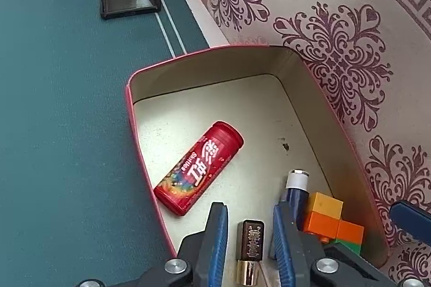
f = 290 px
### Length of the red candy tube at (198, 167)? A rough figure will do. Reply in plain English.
My estimate is 4 inches.

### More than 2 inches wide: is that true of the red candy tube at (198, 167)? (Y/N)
N

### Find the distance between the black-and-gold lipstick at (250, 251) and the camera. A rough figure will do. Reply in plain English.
9 inches from the camera.

